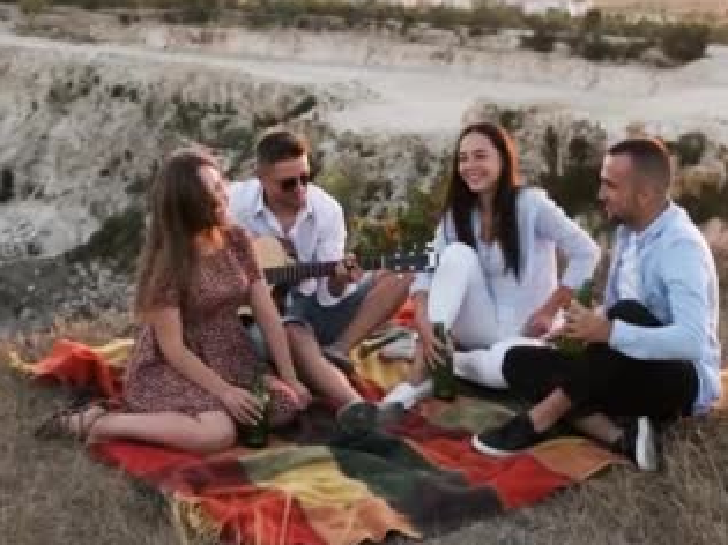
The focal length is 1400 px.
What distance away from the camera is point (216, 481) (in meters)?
4.99

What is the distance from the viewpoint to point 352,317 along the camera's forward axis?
6.50 meters

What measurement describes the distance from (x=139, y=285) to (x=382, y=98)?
64.1 feet

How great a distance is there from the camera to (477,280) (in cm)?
597

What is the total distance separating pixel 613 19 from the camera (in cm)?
3235

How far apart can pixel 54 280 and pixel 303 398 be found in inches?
591

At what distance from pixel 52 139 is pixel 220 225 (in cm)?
2199

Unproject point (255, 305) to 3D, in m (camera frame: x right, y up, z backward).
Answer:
(-0.43, -0.13, -5.56)

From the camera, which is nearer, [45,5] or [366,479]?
[366,479]

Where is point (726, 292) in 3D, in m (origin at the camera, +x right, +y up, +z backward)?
(2.09, -0.11, -8.06)

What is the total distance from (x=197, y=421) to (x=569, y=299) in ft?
5.49

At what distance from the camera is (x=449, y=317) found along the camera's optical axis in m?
5.86

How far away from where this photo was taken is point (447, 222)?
604 centimetres

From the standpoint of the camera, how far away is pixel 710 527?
15.0ft

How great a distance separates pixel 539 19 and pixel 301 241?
86.3ft

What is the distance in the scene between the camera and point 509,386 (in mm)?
5838

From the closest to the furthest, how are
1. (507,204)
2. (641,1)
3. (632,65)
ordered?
(507,204) < (632,65) < (641,1)

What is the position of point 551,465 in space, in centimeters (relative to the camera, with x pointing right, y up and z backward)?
(69, -71, -514)

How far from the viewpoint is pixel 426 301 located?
601cm

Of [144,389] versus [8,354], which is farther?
[8,354]

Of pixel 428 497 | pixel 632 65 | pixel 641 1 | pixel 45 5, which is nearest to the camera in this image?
pixel 428 497

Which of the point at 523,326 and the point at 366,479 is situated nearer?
the point at 366,479

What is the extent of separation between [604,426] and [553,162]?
14633 millimetres
